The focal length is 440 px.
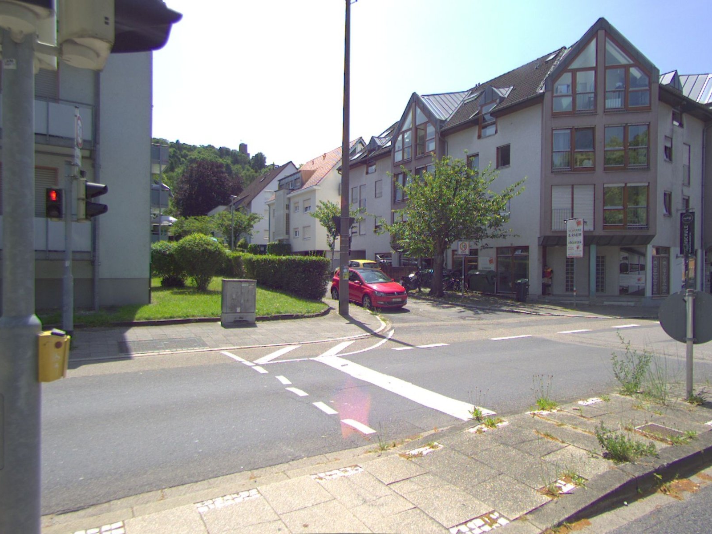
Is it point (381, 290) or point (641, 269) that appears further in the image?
point (641, 269)

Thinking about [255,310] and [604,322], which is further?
[604,322]

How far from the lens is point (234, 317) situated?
461 inches

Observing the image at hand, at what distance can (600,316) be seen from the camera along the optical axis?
1644 centimetres

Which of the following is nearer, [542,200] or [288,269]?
[288,269]

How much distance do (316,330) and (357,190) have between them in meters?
27.7

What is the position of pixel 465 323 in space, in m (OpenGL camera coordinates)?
(3.37, -1.68, -13.53)

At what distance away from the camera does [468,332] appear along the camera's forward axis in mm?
11369

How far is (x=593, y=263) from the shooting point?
2392 cm

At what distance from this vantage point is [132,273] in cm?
1284

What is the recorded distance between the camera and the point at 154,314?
11.2 meters

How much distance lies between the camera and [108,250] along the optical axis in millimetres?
12514

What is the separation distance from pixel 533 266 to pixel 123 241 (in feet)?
64.1

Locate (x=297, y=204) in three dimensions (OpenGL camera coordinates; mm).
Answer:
(-6531, 6646, -48295)

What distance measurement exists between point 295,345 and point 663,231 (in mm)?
23127

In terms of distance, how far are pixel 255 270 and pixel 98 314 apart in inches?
396

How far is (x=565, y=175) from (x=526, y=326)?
12.2 meters

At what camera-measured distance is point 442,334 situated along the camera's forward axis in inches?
433

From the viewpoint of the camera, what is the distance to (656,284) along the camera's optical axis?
23.6 m

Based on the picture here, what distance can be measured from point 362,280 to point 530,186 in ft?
40.0

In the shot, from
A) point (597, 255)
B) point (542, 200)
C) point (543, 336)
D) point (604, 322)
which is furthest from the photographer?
point (597, 255)

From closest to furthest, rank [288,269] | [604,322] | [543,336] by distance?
[543,336], [604,322], [288,269]

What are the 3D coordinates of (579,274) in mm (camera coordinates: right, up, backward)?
(12072, -377, -23890)
